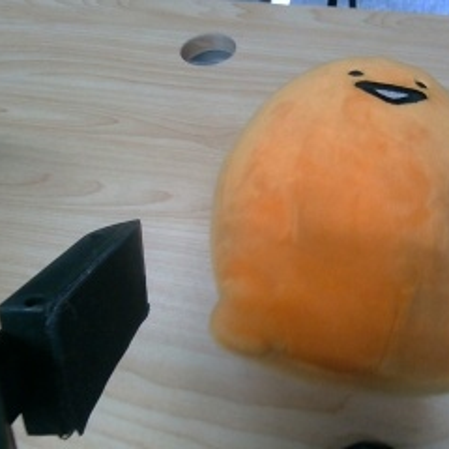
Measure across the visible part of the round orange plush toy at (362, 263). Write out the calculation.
True size ~ 12.9 cm
Endpoints: (362, 58), (362, 386)
Apparent size = 386 - 58 = 328 px
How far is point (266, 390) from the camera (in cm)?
19.6
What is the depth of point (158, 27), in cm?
38.7
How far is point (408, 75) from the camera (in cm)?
16.5
